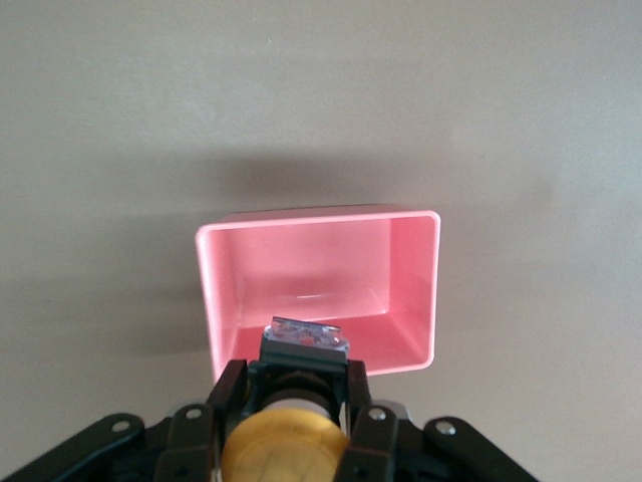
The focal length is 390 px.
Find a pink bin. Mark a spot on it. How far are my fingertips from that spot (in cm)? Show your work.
Where the fingertips would meet: at (297, 384), depth ≈ 16.4 cm
Pink bin: at (321, 270), depth ≈ 31.0 cm
Forward = object depth − fingertip depth = 31.0 − 16.4 = 14.6 cm
Right of the fingertips ≈ 0.9 cm
Down from the fingertips ≈ -3.7 cm
Straight-line distance = √(forward² + right² + down²) = √(14.6² + 0.9² + (-3.7)²) = 15.1 cm
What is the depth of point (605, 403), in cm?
39.7
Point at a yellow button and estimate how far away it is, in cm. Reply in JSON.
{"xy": [282, 448], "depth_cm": 10.7}
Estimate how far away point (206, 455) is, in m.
0.092
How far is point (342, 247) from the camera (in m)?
0.308
